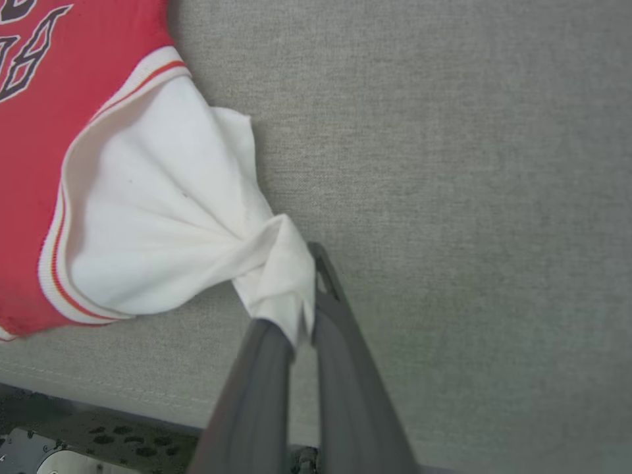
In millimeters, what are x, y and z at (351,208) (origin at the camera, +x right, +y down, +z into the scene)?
(17, -14, 157)

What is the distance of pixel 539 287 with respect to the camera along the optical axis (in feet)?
0.48

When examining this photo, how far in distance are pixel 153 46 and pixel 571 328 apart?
245 mm

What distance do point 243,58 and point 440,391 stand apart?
192 mm

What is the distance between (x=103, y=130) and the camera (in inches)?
6.15

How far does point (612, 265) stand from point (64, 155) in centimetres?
27.8

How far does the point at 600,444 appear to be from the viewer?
142 mm

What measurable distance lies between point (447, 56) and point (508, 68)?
0.091 feet

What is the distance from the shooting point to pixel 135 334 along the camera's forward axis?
0.17 meters

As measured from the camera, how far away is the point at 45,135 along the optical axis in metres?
0.17

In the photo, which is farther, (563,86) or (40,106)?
(40,106)

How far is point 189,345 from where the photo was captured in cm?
16.9

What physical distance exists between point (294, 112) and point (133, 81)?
8.6 centimetres

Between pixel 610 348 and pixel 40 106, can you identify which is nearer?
pixel 610 348

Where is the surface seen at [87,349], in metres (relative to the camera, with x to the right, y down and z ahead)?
(-0.133, 0.066, 0.177)

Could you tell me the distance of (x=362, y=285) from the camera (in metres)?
0.16

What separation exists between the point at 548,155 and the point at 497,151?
0.02 m

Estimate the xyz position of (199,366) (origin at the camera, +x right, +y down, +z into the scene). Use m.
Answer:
(-0.062, 0.069, 0.168)

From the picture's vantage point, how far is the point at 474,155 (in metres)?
0.15

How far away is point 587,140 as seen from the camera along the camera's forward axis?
0.14m

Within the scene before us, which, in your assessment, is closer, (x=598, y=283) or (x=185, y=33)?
(x=598, y=283)
